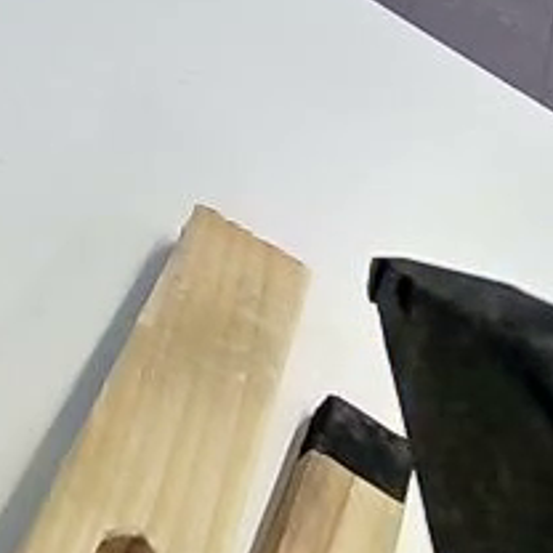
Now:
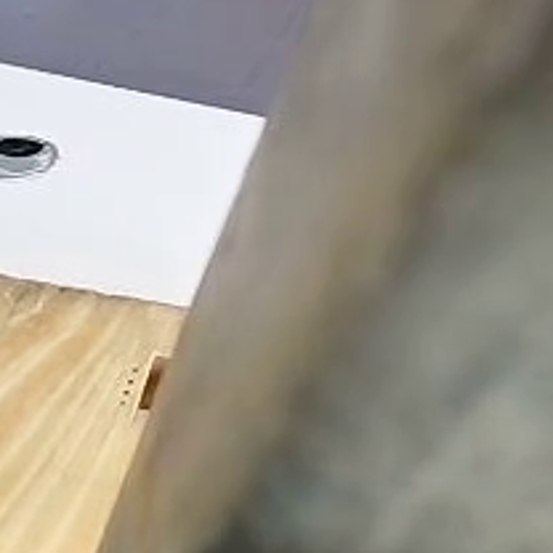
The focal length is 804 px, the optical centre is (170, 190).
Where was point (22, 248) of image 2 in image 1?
out of view
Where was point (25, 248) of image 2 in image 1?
out of view
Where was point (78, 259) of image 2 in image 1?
out of view
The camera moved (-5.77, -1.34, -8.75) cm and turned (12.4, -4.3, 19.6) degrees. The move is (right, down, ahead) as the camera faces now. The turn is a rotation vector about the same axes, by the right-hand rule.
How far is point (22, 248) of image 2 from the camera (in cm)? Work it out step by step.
Same point in image 1: out of view, so can't triangulate
Depth ≈ 36.6 cm
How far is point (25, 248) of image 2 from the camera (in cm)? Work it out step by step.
Same point in image 1: out of view, so can't triangulate
Depth ≈ 36.6 cm
